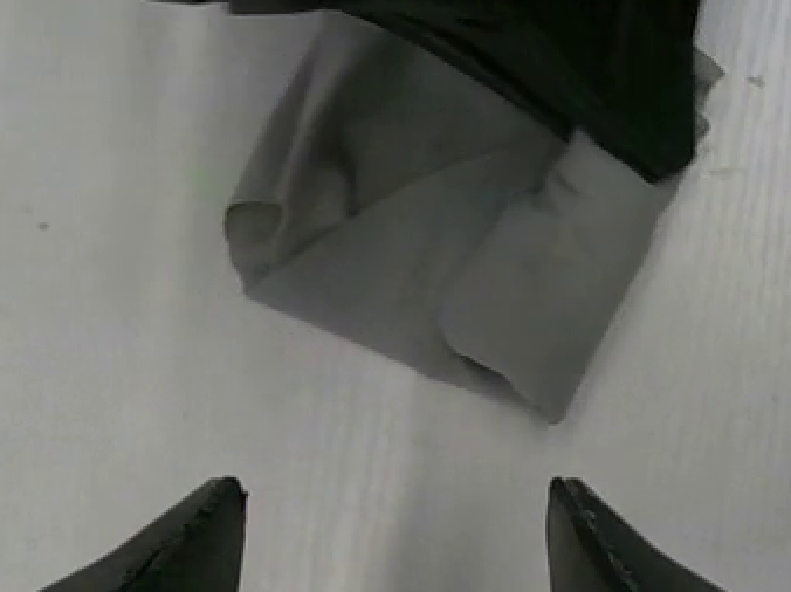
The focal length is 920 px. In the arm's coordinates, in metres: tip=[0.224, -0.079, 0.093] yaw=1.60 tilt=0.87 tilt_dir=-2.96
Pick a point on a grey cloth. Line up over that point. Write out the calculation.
Grey cloth: pixel (406, 214)
Going straight down, the gripper lands at: (470, 445)
Error right in the image: about -0.016 m
Error up in the image: about 0.059 m
Image right, in the arm's axes = (cos(yaw), sin(yaw)) = (cos(1.60), sin(1.60)) = (-0.029, 1.000)
Image up, in the arm's axes = (-sin(yaw), cos(yaw)) = (-1.000, -0.029)
Move = error right * image right + error up * image up = -0.016 * (-0.029, 1.000) + 0.059 * (-1.000, -0.029) = (-0.059, -0.018) m
Goal = tip + move = (0.224, -0.079) + (-0.059, -0.018) = (0.165, -0.097) m
Length of the move = sqrt((-0.059)^2 + (-0.018)^2) = 0.062 m
Lined up to begin with (within 0.02 m)? 0.062 >= 0.02, so no
